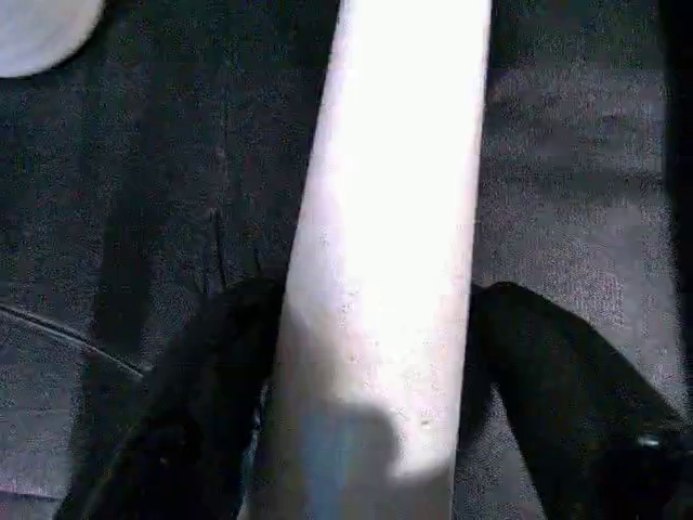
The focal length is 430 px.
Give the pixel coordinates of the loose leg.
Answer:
(391,216)

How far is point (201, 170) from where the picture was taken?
0.505ft

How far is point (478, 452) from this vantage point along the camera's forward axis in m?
0.135

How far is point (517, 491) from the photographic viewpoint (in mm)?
133

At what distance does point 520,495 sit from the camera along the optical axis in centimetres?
13.2

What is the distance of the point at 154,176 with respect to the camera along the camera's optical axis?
15.6 centimetres

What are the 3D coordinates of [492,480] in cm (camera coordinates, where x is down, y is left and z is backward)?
(6.9, -4.6, -13.4)

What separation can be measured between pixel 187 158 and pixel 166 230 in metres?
0.028

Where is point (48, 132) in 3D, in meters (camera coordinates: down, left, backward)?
(-0.051, 0.115, -0.162)

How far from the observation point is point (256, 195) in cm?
15.1

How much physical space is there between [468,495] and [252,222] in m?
0.115

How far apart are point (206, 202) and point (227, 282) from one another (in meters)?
0.031

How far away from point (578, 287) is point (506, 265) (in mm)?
24

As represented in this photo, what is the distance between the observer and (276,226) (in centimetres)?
14.8

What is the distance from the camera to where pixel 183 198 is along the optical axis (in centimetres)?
15.3
